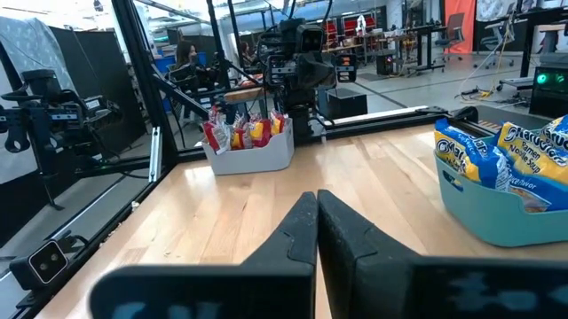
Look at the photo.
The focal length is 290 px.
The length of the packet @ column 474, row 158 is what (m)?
0.102 meters
